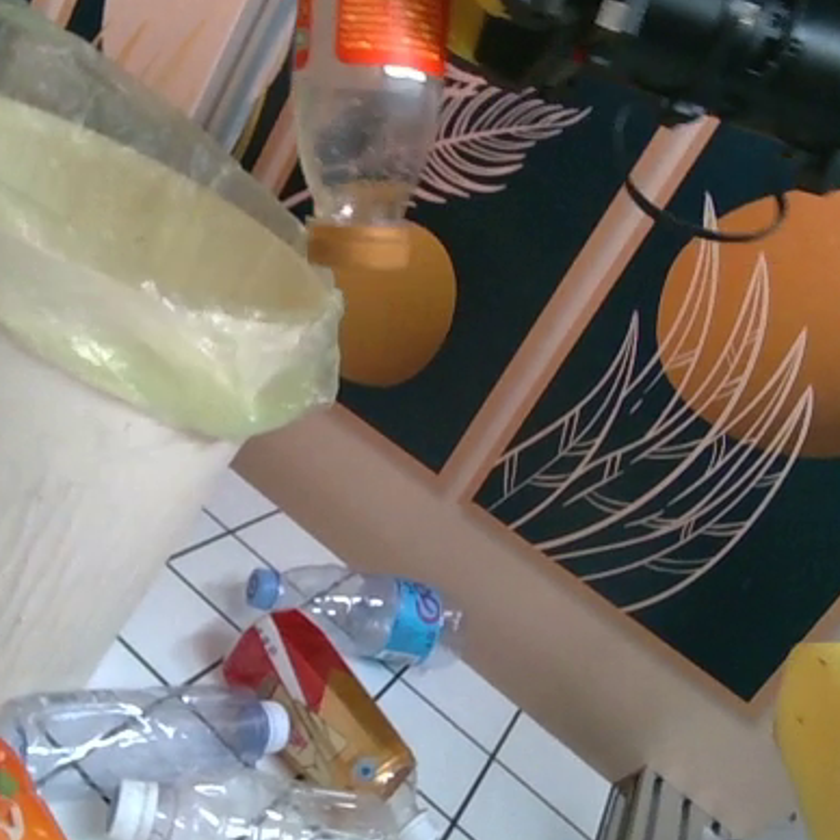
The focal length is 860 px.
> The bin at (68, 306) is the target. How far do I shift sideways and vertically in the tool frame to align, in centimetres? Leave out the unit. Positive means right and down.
-11.5, 5.9
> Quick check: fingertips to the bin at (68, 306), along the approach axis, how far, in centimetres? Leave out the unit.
25.3
